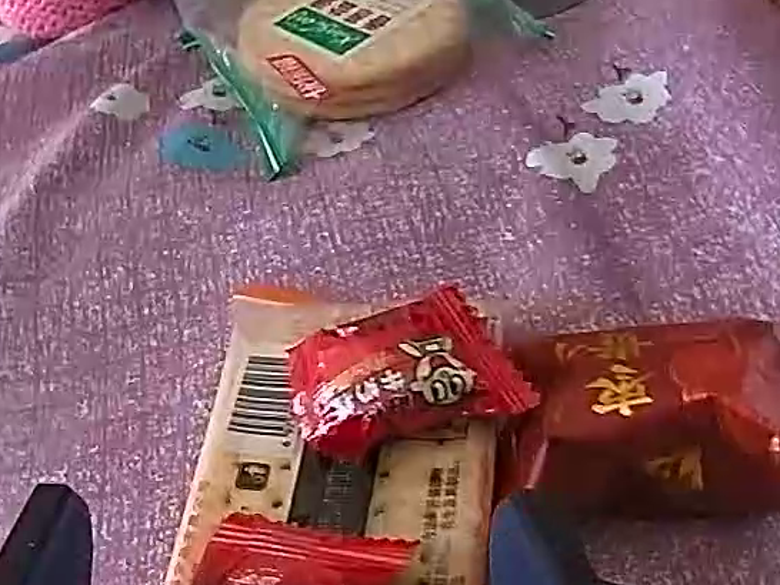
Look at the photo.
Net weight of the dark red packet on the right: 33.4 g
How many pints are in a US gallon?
8 pints
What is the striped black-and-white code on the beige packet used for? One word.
Scanning
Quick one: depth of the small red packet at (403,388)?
0.150 metres.
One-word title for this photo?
Snacks
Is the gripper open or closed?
It is open
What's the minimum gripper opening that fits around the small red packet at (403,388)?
0.024 metres.
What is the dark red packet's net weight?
The dark red packet's net weight is 33.4 g.
